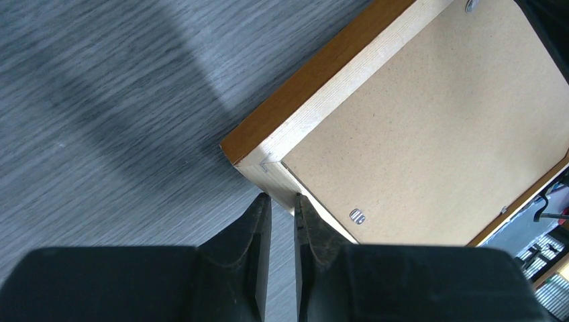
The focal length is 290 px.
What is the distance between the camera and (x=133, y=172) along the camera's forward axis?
0.118m

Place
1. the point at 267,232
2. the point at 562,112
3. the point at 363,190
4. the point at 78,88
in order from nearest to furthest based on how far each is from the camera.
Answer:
the point at 78,88 < the point at 267,232 < the point at 363,190 < the point at 562,112

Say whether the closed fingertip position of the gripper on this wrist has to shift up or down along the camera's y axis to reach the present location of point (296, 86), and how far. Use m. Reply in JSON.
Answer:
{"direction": "up", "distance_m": 0.051}

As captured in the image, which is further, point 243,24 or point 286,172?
point 286,172

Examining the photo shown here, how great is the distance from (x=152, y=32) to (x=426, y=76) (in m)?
0.140

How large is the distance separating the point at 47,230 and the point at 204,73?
88mm

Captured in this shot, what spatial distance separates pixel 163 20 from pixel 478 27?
6.48 inches

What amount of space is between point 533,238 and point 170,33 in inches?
39.13

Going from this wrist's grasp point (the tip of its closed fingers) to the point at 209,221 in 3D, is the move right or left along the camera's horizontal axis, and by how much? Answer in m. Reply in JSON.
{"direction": "left", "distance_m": 0.037}

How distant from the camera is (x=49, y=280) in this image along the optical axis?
0.102ft

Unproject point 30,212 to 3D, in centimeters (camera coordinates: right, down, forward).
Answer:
(-9.4, 1.9, 10.7)

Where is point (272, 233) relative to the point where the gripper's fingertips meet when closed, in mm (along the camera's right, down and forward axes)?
(-5, 28, 39)

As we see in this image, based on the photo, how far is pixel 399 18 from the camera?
117 millimetres

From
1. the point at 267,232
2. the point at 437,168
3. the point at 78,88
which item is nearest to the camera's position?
the point at 78,88

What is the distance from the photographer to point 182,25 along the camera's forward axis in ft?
0.320

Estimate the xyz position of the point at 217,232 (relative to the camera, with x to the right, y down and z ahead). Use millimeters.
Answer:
(-38, 39, 162)

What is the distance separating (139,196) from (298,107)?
0.079 metres

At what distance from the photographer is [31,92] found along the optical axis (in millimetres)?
87

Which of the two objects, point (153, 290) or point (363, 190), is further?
point (363, 190)

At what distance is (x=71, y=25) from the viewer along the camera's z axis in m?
0.083

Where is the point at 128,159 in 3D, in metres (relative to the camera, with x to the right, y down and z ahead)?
(-0.062, -0.001, 0.114)

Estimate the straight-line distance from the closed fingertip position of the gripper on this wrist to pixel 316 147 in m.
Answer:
0.032

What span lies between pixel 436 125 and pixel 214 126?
0.148 meters

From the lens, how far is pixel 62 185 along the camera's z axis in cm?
10.7

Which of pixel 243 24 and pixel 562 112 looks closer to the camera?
pixel 243 24

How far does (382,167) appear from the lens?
0.614 feet

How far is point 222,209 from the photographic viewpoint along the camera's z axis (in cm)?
15.4
